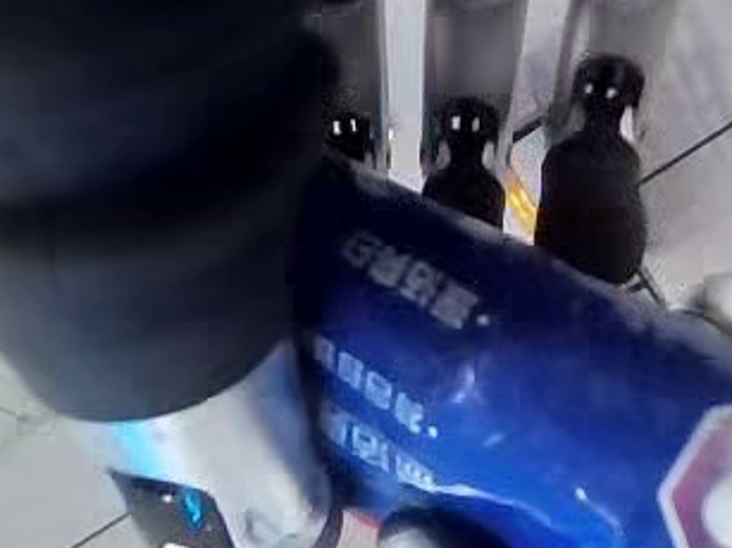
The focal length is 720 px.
Estimate depth: the point at [373, 55]. 0.127 m
is the point at [473, 351] closer than 0.06 m to the camera no
Checking: how far is the point at [44, 351] from my camera right now? 0.066 m
What is the depth value of the point at [375, 511]? 0.090 m
the point at [668, 110] further than 0.25 m from cam yes
